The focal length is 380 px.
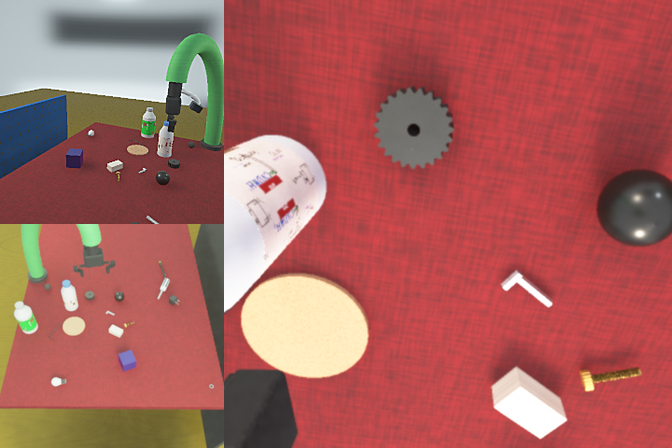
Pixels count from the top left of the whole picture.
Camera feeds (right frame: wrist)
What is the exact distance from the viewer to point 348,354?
0.912ft

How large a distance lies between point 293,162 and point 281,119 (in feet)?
0.112

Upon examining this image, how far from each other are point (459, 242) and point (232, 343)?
186 mm

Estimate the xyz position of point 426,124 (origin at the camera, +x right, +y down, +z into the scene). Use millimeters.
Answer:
(-11, -52, 198)

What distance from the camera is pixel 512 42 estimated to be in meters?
0.197

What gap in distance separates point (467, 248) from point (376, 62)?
0.400 ft

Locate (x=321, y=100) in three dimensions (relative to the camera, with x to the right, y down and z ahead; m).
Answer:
(-0.070, -0.068, 0.211)

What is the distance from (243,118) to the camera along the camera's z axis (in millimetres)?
215

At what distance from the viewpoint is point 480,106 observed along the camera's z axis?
211 mm

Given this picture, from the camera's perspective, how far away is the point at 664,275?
25.2cm

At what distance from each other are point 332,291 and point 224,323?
0.289ft

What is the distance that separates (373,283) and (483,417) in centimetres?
14.9

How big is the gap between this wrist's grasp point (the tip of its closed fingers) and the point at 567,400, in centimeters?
25.6

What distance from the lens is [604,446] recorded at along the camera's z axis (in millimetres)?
319

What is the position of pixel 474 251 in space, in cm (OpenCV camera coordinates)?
(1.7, 1.8, 24.7)

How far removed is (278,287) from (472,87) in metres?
0.179

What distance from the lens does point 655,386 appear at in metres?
0.292

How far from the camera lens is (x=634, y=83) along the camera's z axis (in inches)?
8.05

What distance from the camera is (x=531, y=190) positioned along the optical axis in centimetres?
23.0
